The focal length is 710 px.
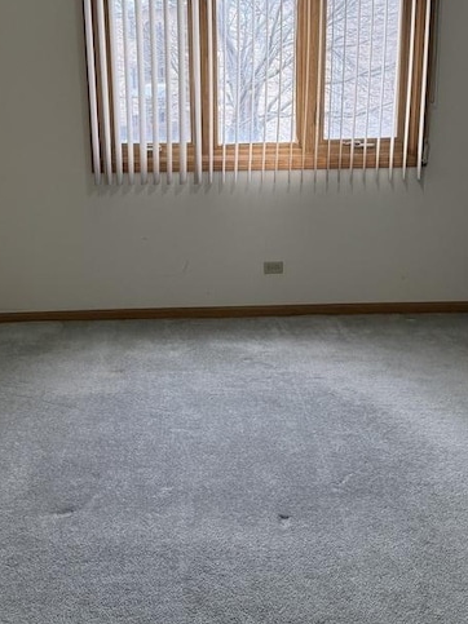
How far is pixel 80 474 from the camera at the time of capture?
263cm

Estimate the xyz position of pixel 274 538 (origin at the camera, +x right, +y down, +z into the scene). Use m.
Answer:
(0.12, 0.71, 2.28)

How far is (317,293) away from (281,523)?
216 centimetres

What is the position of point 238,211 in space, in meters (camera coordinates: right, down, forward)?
(0.02, -0.60, 4.13)

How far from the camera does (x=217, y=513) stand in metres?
2.41

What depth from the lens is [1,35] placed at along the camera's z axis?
376 centimetres

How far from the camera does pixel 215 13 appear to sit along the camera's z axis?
12.2 feet

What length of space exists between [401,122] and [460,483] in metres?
2.20

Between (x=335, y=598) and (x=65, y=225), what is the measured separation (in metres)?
2.75

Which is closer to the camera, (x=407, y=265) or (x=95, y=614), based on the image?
(x=95, y=614)

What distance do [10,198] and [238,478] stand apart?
2.31 meters

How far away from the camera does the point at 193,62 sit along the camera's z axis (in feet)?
12.3

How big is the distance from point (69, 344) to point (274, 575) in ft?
7.01

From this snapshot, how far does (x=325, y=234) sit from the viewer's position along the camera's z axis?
4212 mm

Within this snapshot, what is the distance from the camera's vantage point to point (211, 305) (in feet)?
14.1

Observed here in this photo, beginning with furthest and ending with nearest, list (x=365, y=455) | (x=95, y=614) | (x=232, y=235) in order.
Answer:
(x=232, y=235) > (x=365, y=455) > (x=95, y=614)

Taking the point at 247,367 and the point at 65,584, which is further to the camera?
the point at 247,367

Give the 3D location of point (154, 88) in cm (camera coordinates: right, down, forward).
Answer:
(-44, -124, 381)

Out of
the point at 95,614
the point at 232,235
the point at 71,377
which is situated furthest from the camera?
the point at 232,235

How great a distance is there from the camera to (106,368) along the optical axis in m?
3.57

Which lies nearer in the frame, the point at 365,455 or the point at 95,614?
the point at 95,614

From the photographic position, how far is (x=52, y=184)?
401cm

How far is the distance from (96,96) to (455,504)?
2740 millimetres
